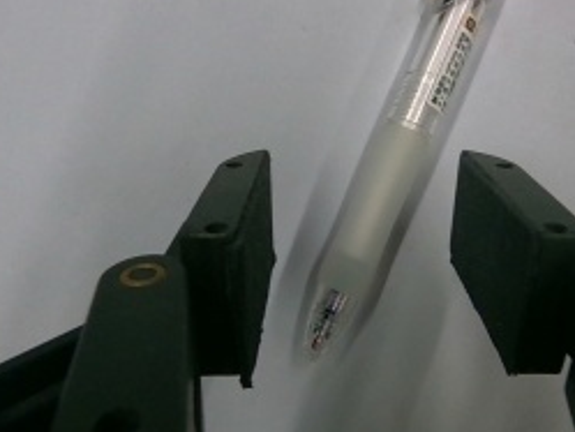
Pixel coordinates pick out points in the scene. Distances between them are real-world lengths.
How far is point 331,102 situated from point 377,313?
5.4 cm

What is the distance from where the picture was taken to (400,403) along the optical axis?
0.115 metres

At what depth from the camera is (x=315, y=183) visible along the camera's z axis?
12.5 cm

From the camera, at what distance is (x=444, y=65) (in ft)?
0.374

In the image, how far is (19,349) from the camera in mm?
129

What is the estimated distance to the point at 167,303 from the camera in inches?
2.69

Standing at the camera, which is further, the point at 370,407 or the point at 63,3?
the point at 63,3

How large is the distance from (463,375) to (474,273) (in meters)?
0.034

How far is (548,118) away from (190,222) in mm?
92

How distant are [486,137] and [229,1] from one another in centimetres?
7.6

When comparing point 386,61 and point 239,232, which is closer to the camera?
point 239,232

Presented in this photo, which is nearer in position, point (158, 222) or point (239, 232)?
point (239, 232)

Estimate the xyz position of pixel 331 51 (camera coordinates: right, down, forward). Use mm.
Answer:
(12, -42, 129)

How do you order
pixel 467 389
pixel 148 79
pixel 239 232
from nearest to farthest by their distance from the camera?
pixel 239 232 < pixel 467 389 < pixel 148 79

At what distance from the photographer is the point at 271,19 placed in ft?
0.433

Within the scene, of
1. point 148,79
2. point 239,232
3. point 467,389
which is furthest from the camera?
point 148,79

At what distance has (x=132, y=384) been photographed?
56 millimetres

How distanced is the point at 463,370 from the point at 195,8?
0.375 feet

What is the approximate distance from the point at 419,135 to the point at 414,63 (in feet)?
0.061

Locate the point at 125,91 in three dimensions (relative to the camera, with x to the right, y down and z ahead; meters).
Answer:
(-0.042, -0.033, 0.135)

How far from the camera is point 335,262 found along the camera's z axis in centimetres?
11.7

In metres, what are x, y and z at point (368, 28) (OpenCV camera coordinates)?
(0.021, -0.048, 0.128)

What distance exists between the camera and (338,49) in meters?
0.128
